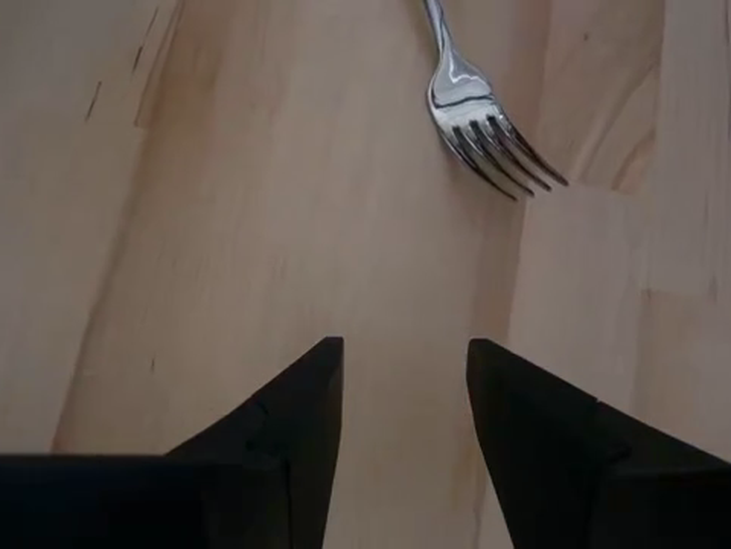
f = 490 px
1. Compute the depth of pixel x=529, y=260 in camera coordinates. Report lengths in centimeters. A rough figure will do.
18
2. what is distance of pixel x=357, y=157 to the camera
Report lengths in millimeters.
178
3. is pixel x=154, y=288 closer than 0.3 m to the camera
Yes
